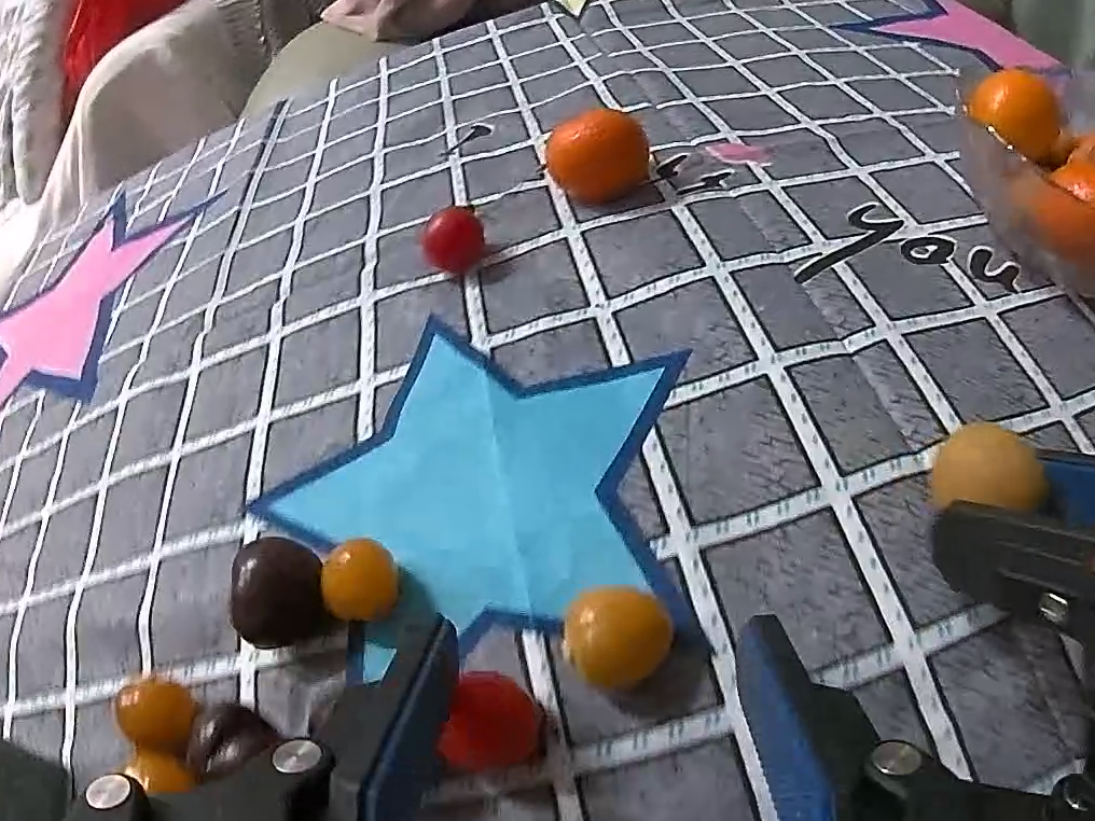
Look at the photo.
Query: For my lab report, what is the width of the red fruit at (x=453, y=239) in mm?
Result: 22 mm or so.
